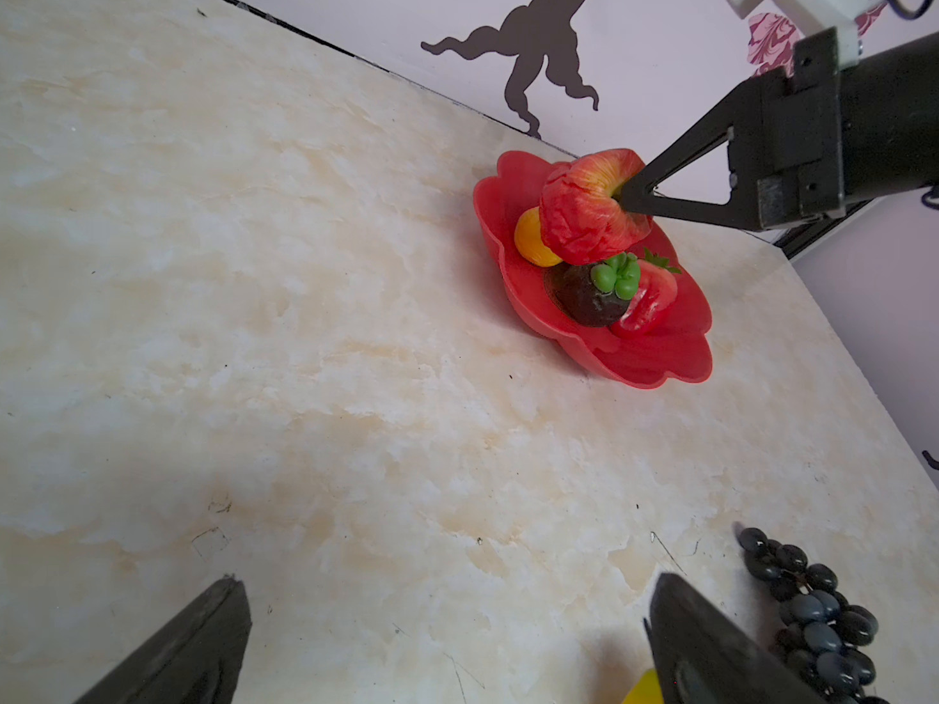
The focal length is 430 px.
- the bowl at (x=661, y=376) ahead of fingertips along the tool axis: 22 cm
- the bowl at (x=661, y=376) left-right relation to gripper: right
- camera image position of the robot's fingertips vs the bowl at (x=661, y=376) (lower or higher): lower
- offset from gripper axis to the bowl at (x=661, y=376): right by 17 cm; down by 7 cm
